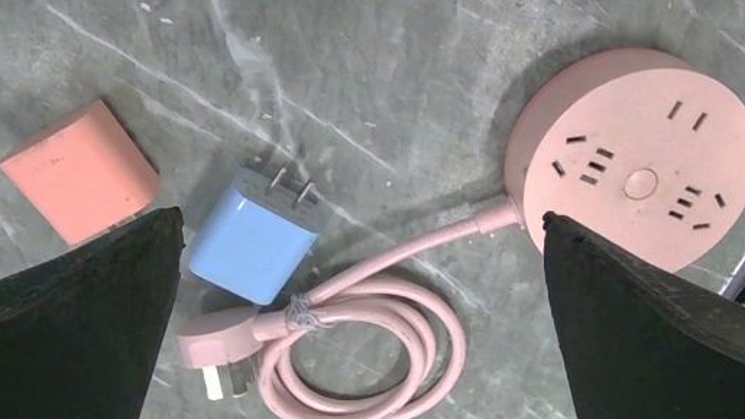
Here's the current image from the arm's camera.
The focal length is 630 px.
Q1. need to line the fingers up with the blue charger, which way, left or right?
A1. left

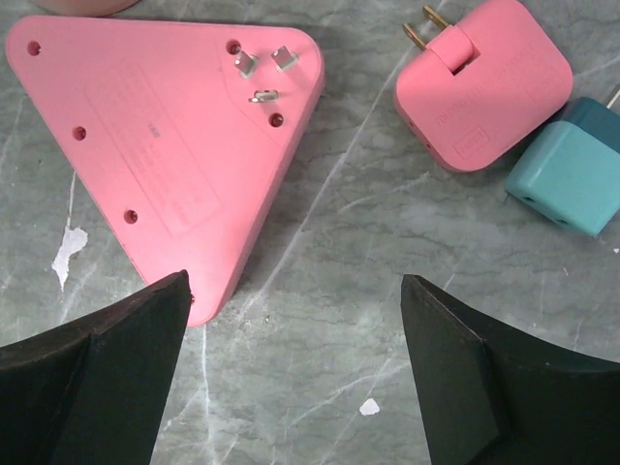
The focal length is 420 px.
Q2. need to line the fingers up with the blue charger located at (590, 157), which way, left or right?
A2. right

